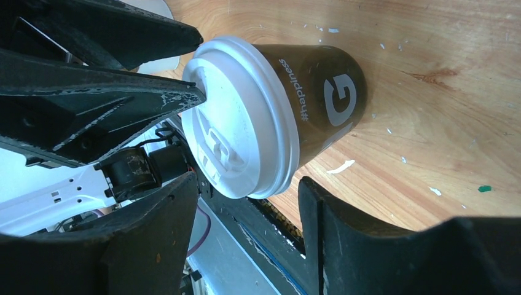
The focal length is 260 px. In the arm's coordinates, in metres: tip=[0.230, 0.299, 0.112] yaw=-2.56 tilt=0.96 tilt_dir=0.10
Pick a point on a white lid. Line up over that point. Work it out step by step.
White lid: pixel (239, 127)
Where the gripper would land: (247, 177)
Gap right in the picture ~ 0.006 m, ignoring height (the point only appears left of the landing spot because of the viewpoint)
Gap up in the picture ~ 0.035 m
Picture right, in the arm's axes = (cos(yaw), sin(yaw)) = (cos(-2.56), sin(-2.56)) = (-0.836, -0.549)
Picture up, in the arm's axes = (-sin(yaw), cos(yaw)) = (0.549, -0.836)
Move = gap right * picture right + gap up * picture up = 0.006 * (-0.836, -0.549) + 0.035 * (0.549, -0.836) = (0.014, -0.033) m
Target = tip + move = (0.230, 0.299) + (0.014, -0.033) = (0.244, 0.266) m
Distance to move = sqrt(0.014**2 + (-0.033)**2) = 0.036 m
Lined up before moving (within 0.02 m)? 0.036 >= 0.02, so no
